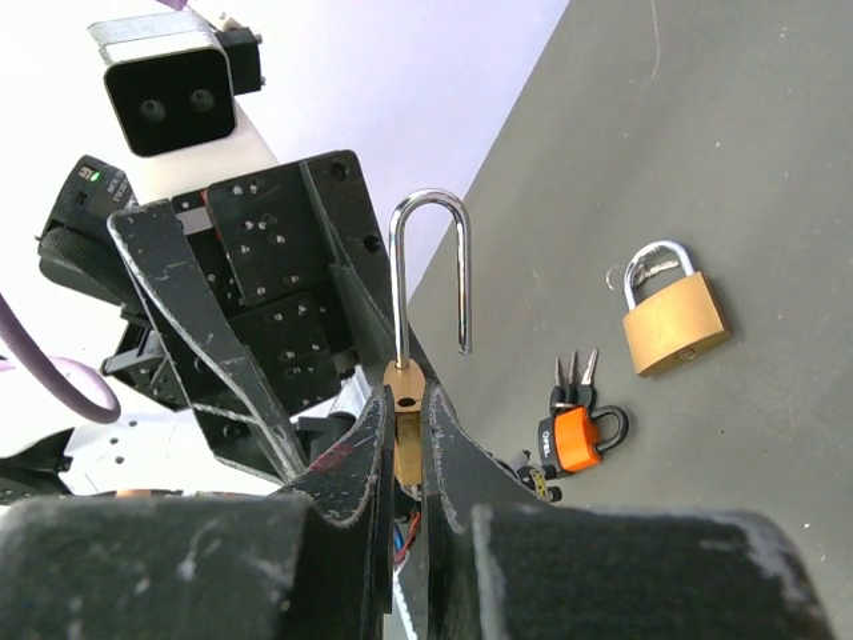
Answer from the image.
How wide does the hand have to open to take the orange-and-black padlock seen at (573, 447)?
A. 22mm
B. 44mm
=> B. 44mm
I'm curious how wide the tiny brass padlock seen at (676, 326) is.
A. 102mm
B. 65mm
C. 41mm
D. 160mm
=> B. 65mm
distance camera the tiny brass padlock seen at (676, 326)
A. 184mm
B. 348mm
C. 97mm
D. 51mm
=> B. 348mm
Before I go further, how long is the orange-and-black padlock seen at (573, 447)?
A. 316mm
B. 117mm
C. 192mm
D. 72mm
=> D. 72mm
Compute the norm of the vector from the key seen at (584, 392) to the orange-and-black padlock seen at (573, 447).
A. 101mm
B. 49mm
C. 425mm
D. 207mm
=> B. 49mm
